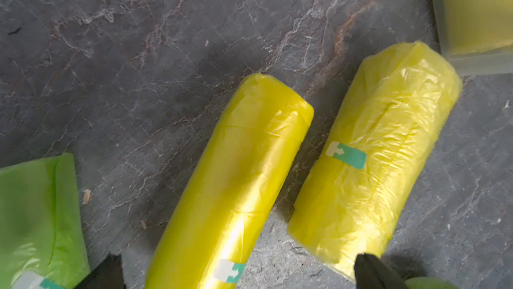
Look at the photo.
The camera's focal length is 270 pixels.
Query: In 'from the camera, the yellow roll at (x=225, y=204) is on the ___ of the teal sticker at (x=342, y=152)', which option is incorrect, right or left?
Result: right
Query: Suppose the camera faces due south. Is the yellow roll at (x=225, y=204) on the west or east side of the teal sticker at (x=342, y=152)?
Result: east
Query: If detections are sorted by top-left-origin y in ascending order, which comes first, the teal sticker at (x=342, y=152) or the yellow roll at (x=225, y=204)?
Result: the teal sticker
